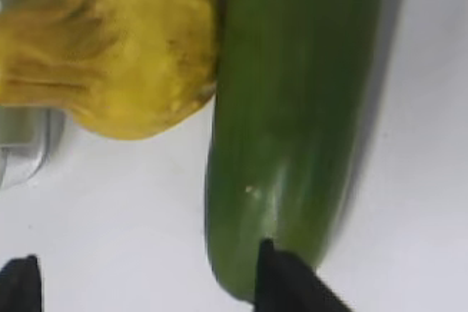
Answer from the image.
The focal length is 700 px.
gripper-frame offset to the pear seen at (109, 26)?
left by 9 millimetres, up by 21 millimetres and forward by 100 millimetres
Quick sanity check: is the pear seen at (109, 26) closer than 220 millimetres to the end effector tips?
yes
